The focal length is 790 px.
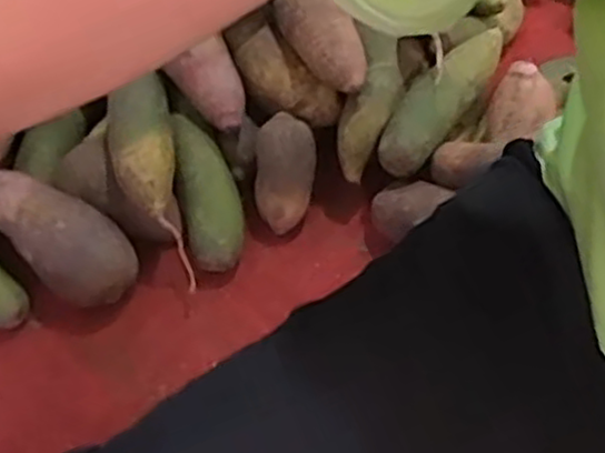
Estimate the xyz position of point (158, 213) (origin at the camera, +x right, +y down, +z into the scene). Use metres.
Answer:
(-0.132, -0.012, 0.732)

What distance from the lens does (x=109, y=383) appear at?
0.733 m

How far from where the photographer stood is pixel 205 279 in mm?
785

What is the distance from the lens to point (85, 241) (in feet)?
2.370

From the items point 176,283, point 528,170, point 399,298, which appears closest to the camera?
point 399,298

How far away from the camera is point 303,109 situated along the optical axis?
31.43 inches

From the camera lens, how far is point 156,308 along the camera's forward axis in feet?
2.532

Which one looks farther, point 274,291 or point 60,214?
point 274,291

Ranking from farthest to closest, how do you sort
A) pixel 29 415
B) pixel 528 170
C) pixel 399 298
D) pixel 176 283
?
pixel 176 283 → pixel 29 415 → pixel 528 170 → pixel 399 298

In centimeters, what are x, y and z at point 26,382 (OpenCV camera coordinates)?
(-24.8, 14.0, 72.3)

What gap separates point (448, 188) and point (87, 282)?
0.341 m

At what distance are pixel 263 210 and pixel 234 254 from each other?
6.0cm

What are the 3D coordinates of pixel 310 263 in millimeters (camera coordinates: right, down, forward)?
(9, 38, 814)

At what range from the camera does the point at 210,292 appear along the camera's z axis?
2.582 feet

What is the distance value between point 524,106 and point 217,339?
37.1 cm

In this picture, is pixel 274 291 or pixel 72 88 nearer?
pixel 72 88

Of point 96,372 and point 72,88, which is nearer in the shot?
point 72,88

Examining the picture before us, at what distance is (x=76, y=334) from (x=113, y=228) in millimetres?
106

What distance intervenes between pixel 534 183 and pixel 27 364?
523 millimetres

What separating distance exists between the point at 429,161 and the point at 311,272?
165mm

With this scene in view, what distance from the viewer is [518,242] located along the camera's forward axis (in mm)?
343

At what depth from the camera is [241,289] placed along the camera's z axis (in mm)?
794

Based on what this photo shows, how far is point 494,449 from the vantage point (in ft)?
0.954
